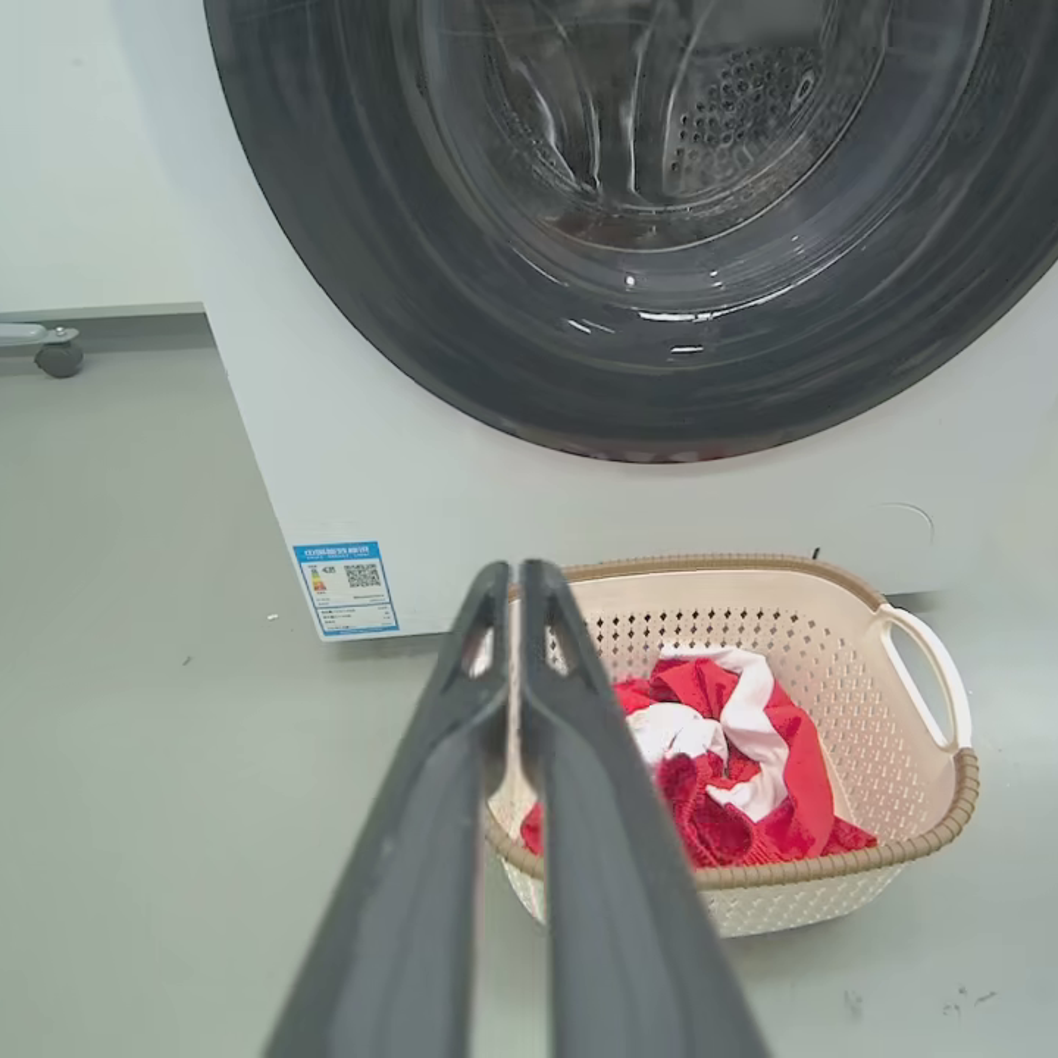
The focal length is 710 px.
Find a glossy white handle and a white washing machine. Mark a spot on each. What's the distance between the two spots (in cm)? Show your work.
Glossy white handle: pixel (897, 619), depth ≈ 49.0 cm
White washing machine: pixel (661, 254), depth ≈ 46.4 cm
Gap across the image ≈ 29.4 cm
Depth gap = 49.0 - 46.4 = 2.6 cm
Total distance = √(gap across the image² + depth gap²) = √(29.4² + 2.6²) = 29.5 cm
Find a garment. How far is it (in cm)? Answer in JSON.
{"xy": [726, 813], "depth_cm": 47.2}
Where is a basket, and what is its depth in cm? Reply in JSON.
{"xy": [785, 607], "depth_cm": 55.2}
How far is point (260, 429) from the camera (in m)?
0.525
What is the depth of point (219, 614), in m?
0.759
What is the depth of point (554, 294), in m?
0.451
